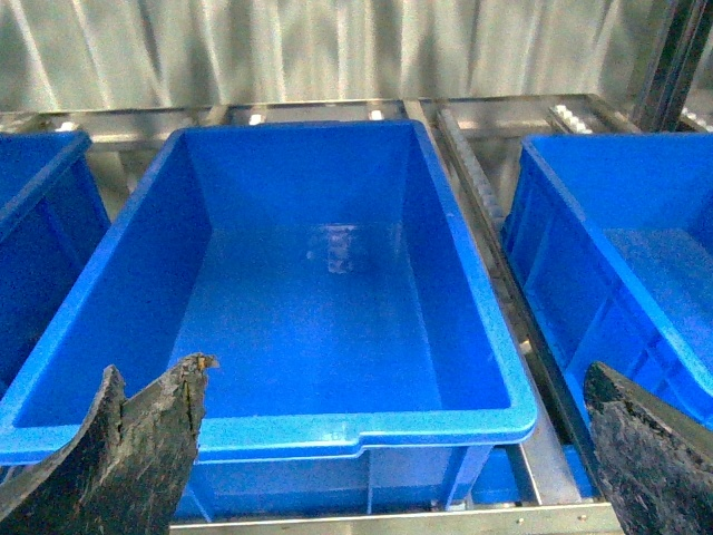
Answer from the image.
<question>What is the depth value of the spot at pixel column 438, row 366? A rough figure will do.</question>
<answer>20 inches</answer>
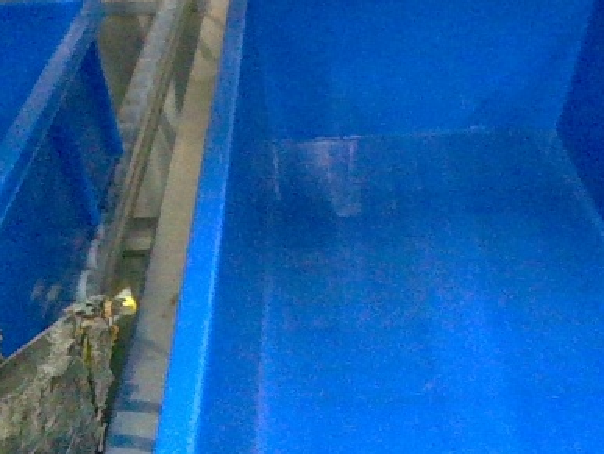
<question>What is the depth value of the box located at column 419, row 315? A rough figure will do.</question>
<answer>20 inches</answer>
